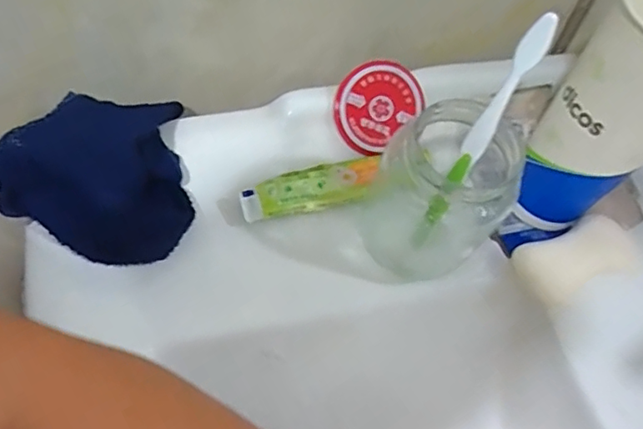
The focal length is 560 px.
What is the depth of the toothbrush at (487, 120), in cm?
34.0
